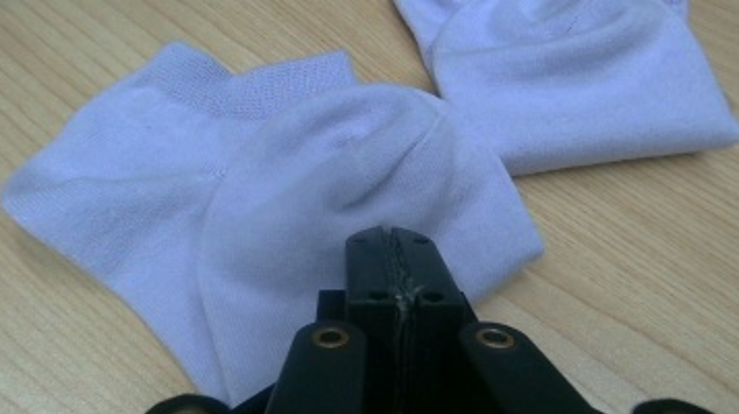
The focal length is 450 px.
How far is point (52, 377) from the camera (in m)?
0.102
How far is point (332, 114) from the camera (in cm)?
10.0
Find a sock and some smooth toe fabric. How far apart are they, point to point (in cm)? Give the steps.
Sock: pixel (574, 79), depth: about 13.1 cm
Smooth toe fabric: pixel (108, 195), depth: about 11.5 cm
Difference in the image plane: about 13.3 cm
Depth difference = 13.1 - 11.5 = 1.6 cm
Straight-line distance = sqrt(difference in the image plane^2 + depth difference^2) = sqrt(13.3^2 + 1.6^2) = 13.4 cm
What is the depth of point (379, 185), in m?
0.095
